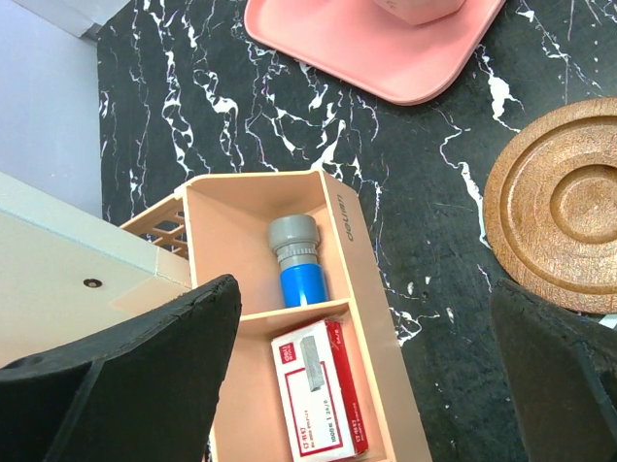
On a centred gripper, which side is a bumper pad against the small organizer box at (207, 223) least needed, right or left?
right
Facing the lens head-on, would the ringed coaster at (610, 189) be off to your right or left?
left
